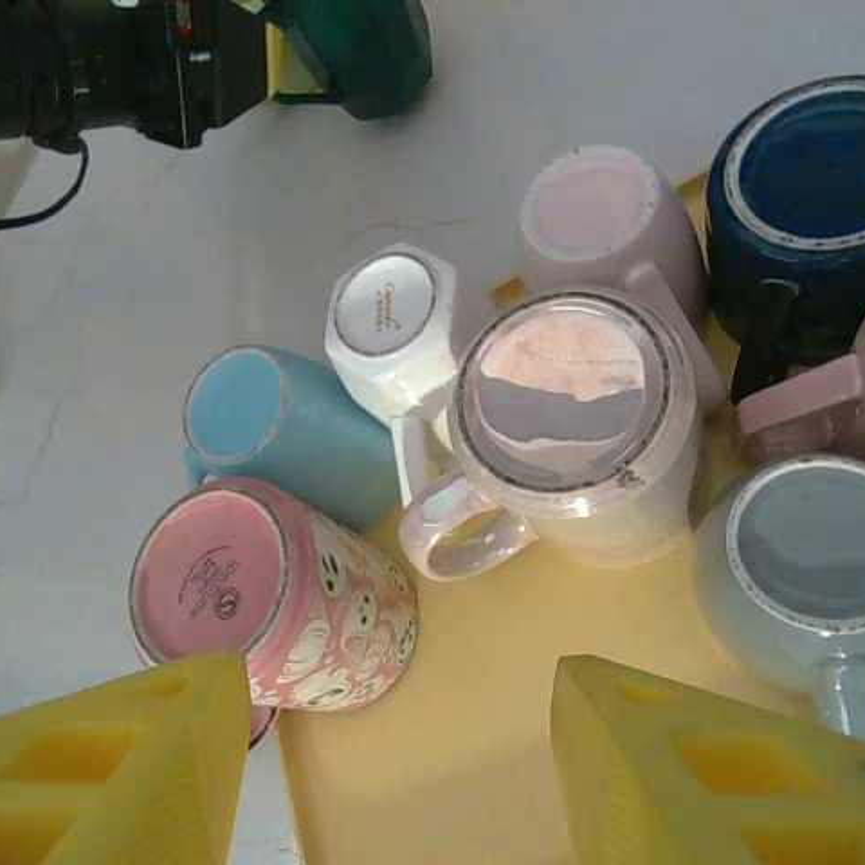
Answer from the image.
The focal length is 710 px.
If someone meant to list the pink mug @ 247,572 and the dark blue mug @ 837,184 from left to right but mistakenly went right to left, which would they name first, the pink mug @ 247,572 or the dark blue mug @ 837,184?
the dark blue mug
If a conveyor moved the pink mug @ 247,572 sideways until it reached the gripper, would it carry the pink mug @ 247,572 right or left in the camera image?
right
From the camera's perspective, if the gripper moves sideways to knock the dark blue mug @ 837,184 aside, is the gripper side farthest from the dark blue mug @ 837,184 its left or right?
left
